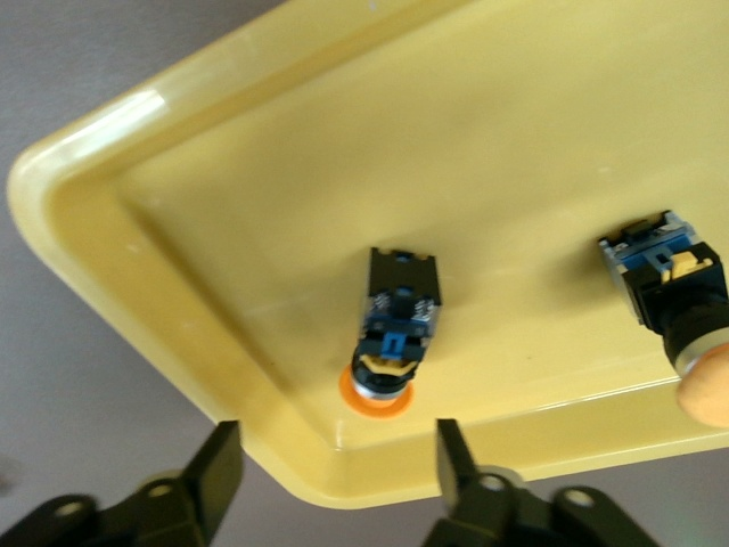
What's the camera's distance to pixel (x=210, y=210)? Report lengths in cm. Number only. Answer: 18.9
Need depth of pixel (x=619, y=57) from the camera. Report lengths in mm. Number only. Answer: 145
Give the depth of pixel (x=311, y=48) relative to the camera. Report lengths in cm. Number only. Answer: 12.6
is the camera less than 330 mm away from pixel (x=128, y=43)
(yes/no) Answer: Yes.
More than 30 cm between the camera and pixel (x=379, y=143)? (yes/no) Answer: No.
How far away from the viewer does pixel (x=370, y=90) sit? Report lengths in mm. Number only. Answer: 155
